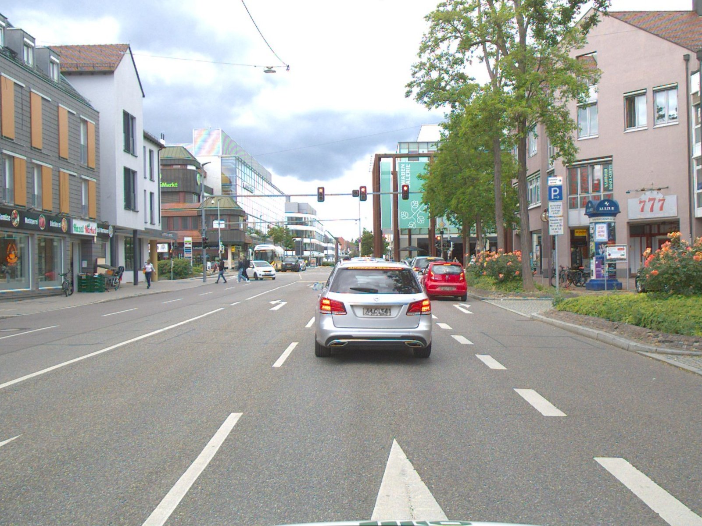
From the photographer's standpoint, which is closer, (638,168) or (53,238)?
(53,238)

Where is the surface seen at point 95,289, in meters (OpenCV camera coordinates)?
(-12.74, 1.29, 35.91)

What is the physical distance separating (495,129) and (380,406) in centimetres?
2584

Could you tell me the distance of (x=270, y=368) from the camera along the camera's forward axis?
386 inches

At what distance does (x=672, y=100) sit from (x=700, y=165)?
6.94 meters

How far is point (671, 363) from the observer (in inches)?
420

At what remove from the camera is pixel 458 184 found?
4423 centimetres

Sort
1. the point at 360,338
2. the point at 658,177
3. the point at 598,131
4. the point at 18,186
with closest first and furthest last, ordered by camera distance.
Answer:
the point at 360,338, the point at 18,186, the point at 658,177, the point at 598,131

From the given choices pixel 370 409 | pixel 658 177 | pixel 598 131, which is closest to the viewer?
pixel 370 409

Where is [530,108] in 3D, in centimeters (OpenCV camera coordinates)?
(712, -587, 2782)

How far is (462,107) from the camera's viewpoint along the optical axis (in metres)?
33.5

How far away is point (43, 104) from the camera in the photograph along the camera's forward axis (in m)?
30.9

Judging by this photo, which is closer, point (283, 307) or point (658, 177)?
point (283, 307)

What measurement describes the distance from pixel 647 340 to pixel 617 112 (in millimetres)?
33926

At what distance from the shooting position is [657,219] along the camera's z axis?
137ft

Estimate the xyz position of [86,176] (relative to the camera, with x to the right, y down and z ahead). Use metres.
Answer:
(-13.07, -4.06, 35.54)

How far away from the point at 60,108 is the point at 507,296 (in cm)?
2142

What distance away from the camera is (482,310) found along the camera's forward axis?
22.1m

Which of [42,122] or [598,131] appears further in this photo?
[598,131]

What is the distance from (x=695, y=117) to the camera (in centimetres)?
3890

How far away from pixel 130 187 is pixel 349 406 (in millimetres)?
38188

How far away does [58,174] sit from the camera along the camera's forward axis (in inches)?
1273

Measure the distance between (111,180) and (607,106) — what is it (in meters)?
29.8
